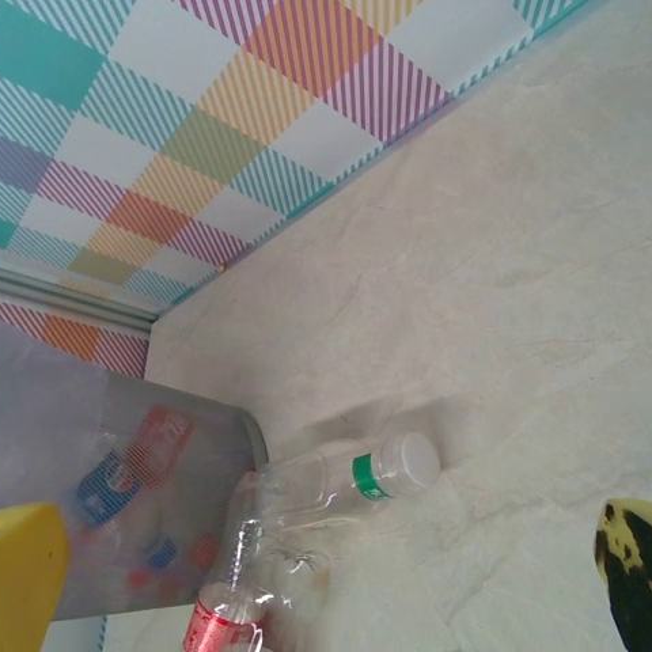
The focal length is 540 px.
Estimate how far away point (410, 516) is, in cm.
39.2
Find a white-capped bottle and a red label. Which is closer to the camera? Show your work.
White-capped bottle: at (337, 482), depth ≈ 39.4 cm
Red label: at (162, 435), depth ≈ 49.0 cm
Comparison: 39.4 < 49.0
Closer to the camera: white-capped bottle
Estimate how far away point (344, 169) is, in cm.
60.2
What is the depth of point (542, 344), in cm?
34.7
